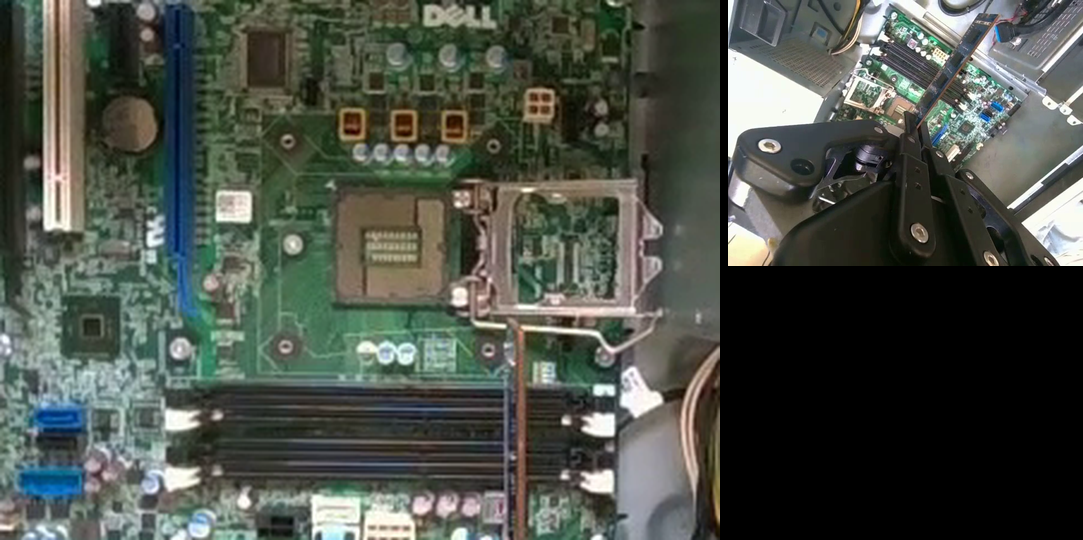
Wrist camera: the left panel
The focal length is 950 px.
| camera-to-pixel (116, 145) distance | 35.2 centimeters. |
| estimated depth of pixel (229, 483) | 35.7 centimeters. |
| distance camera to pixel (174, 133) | 34.8 centimeters. |
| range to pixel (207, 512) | 35.8 centimeters. |
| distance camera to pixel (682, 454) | 35.4 centimeters. |
